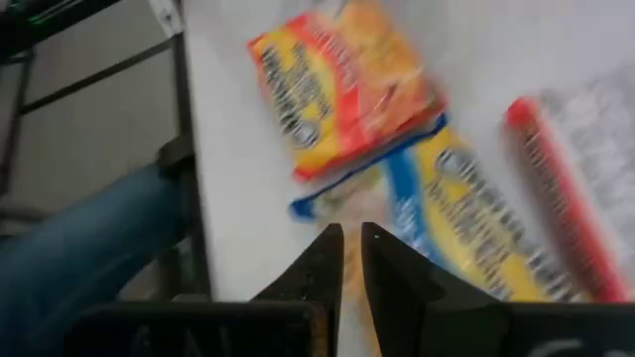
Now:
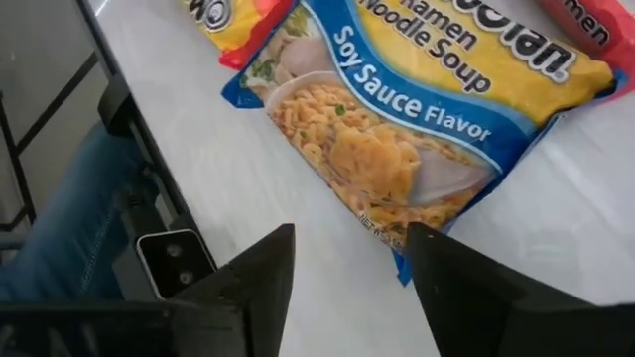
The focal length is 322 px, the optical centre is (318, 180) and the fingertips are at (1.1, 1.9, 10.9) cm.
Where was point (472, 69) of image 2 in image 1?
[499, 276]
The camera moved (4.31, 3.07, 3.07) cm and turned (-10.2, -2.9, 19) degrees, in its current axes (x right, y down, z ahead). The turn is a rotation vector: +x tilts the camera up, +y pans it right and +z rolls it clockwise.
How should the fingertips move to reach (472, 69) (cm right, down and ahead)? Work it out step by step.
In image 1: (499, 276)
Lens distortion: small
Without the rotation = (499, 276) rotated by (10.2, 2.9, -19) degrees = (529, 153)
Shift in y = 153 − 69 = 84 px
Pixels from centre = 153 − 180 = -27 px
Depth = (focal length × move down − pixels from centre × move ahead) / shift = (322 × 3.07 − (-27) × 3.07) / 84 = (988.54 − (-82.89)) / 84 = 1071.43 / 84 = 12.8 cm
Right of the camera = (x − centre x) × depth / focal length = (472 − 318) × 12.8 / 322 = 6.1 cm
Down from the camera = (y − centre y) × depth / focal length = (69 − 180) × 12.8 / 322 = -4.4 cm
Offset = (right, down, depth) − fingertips = (6.1, -4.4, 12.8) − (1.1, 1.9, 10.9) = (5.0, -6.3, 1.9) cm
If I closed now, would that point be between the fingertips? no
